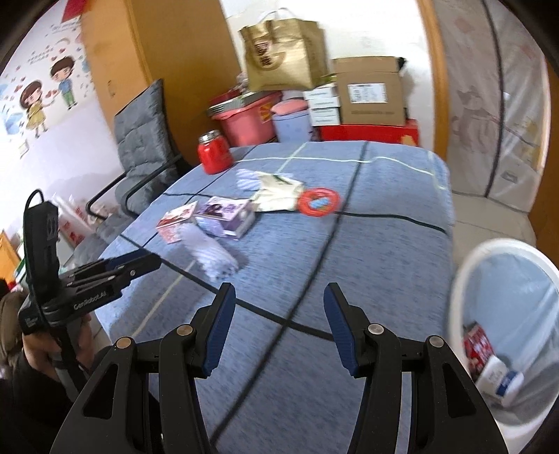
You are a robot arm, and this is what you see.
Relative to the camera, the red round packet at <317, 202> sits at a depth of 23.8 cm.
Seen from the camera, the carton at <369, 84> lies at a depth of 56.4 cm.
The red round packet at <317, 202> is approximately 4.8 cm in width.
